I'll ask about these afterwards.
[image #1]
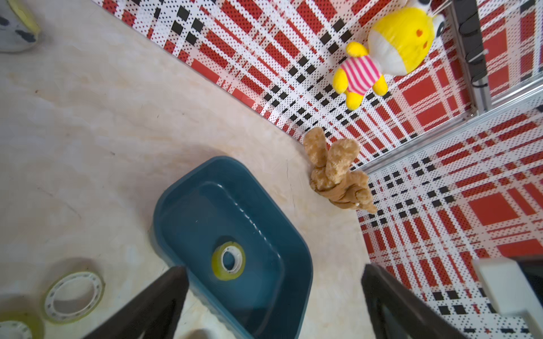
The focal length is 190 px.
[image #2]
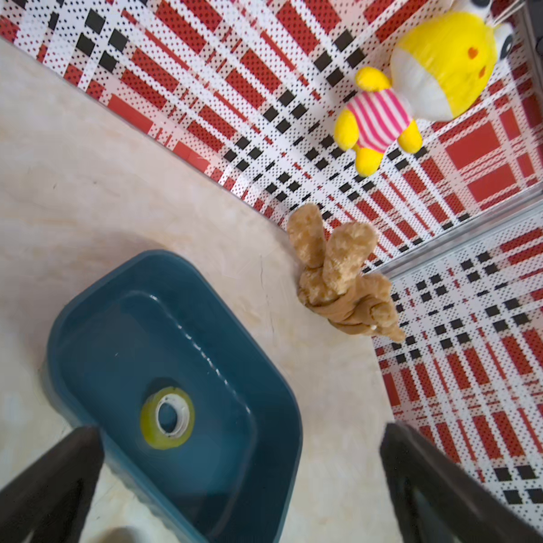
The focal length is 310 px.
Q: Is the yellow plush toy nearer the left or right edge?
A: Right.
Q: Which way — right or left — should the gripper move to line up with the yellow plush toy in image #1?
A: Right.
